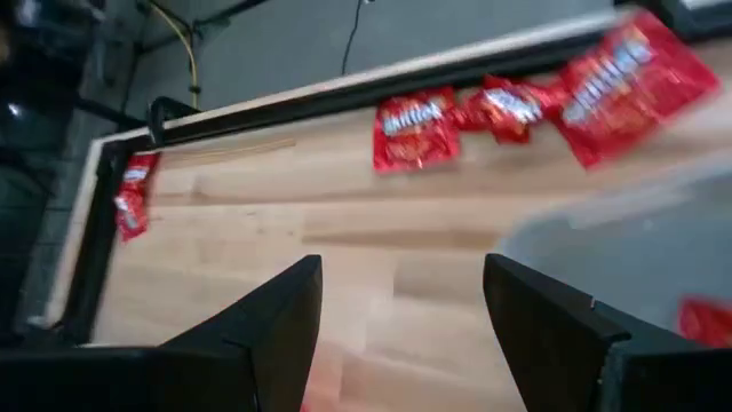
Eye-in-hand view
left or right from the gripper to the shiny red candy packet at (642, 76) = Right
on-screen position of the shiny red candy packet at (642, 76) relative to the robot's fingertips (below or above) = Above
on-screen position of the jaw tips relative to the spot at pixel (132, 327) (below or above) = Above
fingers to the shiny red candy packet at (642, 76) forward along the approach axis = 15.2 centimeters
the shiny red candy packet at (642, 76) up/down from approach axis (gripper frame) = 5.1 centimeters up
